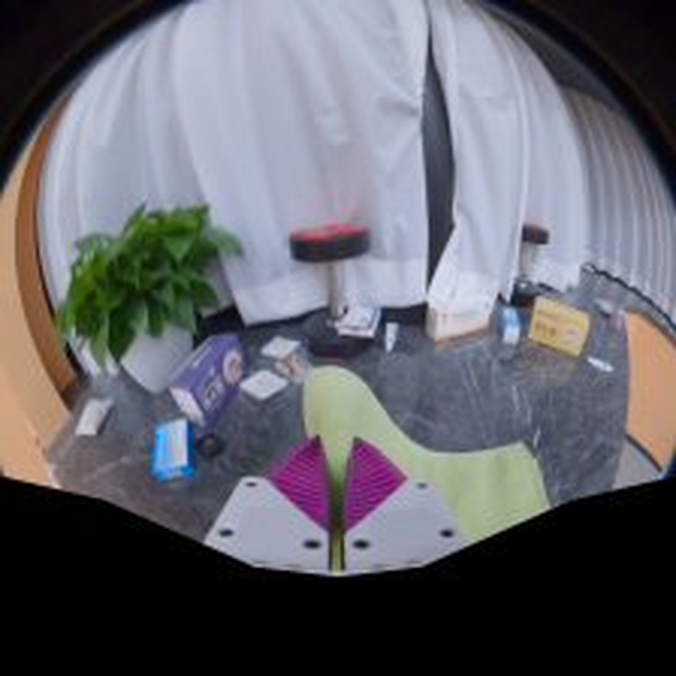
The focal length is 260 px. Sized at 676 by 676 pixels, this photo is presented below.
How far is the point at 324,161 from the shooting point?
0.431 m

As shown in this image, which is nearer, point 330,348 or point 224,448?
point 224,448

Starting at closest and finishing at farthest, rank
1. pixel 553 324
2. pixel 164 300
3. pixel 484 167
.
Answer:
pixel 164 300
pixel 484 167
pixel 553 324

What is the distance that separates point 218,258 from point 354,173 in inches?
13.48

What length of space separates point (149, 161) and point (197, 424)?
0.636 m

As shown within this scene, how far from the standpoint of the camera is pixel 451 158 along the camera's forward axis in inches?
18.29

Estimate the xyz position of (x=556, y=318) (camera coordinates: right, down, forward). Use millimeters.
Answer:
(535, -46, 476)

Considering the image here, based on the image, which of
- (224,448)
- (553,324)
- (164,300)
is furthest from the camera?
(553,324)

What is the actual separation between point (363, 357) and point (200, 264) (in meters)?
0.406

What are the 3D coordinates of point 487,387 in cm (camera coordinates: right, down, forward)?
(28.2, 9.6, 43.8)

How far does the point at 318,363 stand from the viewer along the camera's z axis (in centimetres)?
55.9

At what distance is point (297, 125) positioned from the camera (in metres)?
0.372

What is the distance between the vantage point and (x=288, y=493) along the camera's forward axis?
9.2 cm

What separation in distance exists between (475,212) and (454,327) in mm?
282

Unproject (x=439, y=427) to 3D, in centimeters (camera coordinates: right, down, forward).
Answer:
(16.0, 14.3, 38.3)

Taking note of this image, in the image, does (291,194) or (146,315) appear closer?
(146,315)

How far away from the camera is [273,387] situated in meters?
0.499

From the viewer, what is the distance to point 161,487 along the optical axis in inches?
11.65

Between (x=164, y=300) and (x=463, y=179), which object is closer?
(x=164, y=300)

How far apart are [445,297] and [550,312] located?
11.30 inches

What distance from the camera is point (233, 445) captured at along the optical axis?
38.5cm

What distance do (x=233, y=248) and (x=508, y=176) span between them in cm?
64.5

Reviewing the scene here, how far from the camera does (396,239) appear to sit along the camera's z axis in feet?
1.782
